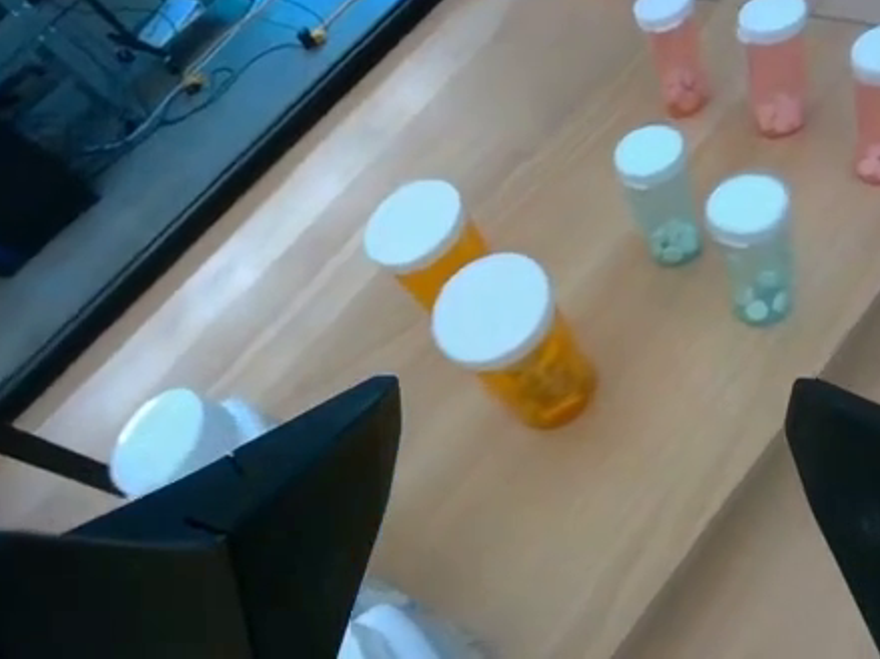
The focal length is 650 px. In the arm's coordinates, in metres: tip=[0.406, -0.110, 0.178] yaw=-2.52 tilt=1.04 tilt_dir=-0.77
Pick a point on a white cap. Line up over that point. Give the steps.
White cap: at (494, 309)
Spot straight below the gripper: (699, 638)
Offset right in the picture ≈ -0.045 m
Offset up in the picture ≈ 0.084 m
Picture right, in the arm's axes = (cos(yaw), sin(yaw)) = (cos(-2.52), sin(-2.52)) = (-0.813, -0.582)
Picture up, in the arm's axes = (-sin(yaw), cos(yaw)) = (0.582, -0.813)
Move = offset right × picture right + offset up × picture up = -0.045 × (-0.813, -0.582) + 0.084 × (0.582, -0.813) = (0.085, -0.042) m
New position = tip + move = (0.406, -0.110) + (0.085, -0.042) = (0.491, -0.152) m
Length of the move = √(0.085² + (-0.042)²) = 0.095 m
Lined up already (within 0.02 m)? 0.095 ≥ 0.02, so no
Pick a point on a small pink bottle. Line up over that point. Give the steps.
Small pink bottle: at (662, 7)
Spot straight below the gripper: (699, 638)
Offset right in the picture ≈ 0.031 m (as if seen from straight overhead; perspective puts the point's pixel left of the landing spot)
Offset up in the picture ≈ 0.235 m
Picture right, in the arm's axes = (cos(yaw), sin(yaw)) = (cos(-2.52), sin(-2.52)) = (-0.813, -0.582)
Picture up, in the arm's axes = (-sin(yaw), cos(yaw)) = (0.582, -0.813)
Move = offset right × picture right + offset up × picture up = 0.031 × (-0.813, -0.582) + 0.235 × (0.582, -0.813) = (0.112, -0.209) m
New position = tip + move = (0.406, -0.110) + (0.112, -0.209) = (0.518, -0.319) m
Length of the move = √(0.112² + (-0.209)²) = 0.237 m
Lined up already (within 0.02 m)? 0.237 ≥ 0.02, so no
